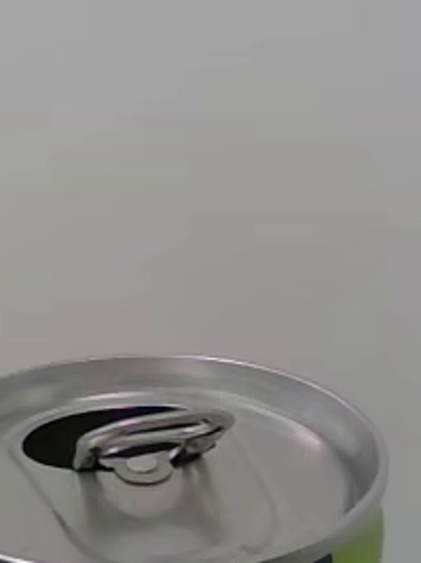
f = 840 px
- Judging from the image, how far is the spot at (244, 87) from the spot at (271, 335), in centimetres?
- 9.5 centimetres
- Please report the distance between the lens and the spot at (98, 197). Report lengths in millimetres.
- 376 millimetres
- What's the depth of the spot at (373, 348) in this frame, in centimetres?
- 31.1 centimetres
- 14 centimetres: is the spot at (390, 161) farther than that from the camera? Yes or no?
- Yes
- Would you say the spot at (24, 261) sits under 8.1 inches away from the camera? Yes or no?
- No
